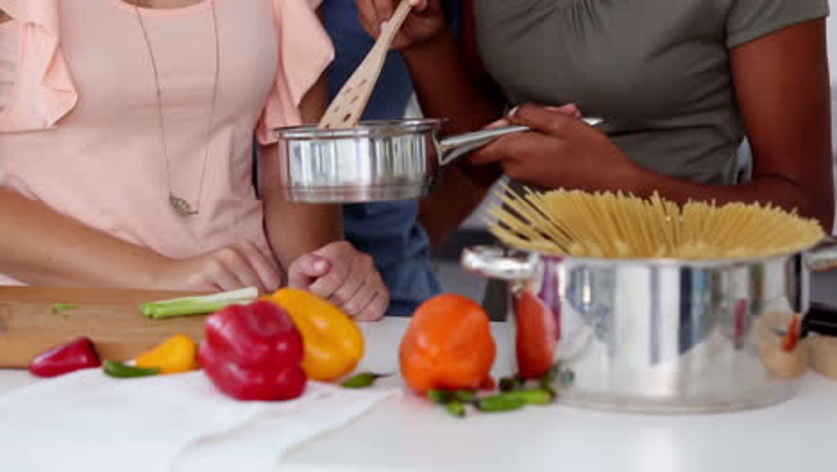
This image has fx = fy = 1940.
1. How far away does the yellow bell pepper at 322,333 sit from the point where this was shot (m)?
1.63 m
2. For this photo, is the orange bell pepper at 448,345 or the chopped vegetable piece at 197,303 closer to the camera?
the orange bell pepper
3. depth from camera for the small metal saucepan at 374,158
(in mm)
1721 mm
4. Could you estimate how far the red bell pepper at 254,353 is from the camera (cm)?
154 cm
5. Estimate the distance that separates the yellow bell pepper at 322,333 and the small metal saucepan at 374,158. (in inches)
7 in
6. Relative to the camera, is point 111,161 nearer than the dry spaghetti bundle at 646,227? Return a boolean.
false
